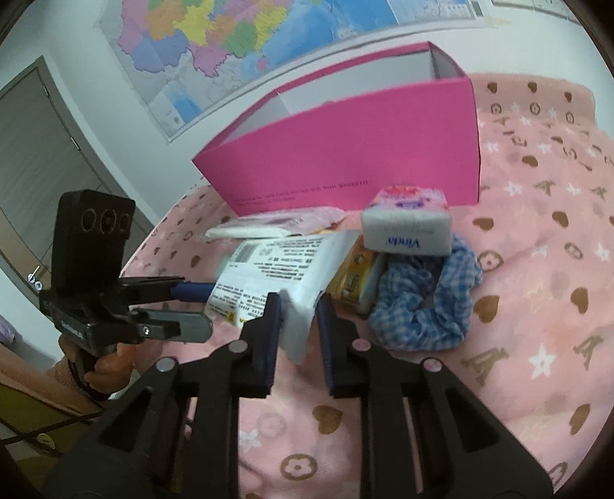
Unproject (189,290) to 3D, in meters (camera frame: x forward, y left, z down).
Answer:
(0.194, 0.105, 0.038)

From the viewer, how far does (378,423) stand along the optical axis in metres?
0.046

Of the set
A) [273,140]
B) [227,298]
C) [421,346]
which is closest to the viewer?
[421,346]

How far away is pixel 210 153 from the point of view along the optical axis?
0.227 metres

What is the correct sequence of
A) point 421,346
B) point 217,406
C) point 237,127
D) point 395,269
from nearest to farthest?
point 217,406 → point 421,346 → point 395,269 → point 237,127

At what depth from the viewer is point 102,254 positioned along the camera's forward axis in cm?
14.5

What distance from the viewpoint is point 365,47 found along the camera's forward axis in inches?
11.01

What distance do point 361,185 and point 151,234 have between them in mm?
470

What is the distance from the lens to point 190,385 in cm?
6.1

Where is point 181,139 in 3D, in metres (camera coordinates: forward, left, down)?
(0.645, 0.412, -0.360)

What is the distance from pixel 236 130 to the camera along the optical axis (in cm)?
30.7

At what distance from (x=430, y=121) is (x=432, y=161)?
0.033 m

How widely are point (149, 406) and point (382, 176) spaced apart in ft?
0.655

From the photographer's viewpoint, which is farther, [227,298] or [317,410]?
[227,298]

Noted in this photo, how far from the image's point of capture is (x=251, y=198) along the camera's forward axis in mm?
269

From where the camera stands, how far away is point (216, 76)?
0.418m

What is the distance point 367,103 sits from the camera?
0.134 metres

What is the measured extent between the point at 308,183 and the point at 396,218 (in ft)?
0.375

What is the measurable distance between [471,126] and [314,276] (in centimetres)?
14.1

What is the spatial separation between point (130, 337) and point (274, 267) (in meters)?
0.101

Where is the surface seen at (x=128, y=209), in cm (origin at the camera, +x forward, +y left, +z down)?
(17.6, 16.7, -3.6)

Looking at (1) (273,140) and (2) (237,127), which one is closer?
(1) (273,140)

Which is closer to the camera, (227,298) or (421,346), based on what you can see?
(421,346)
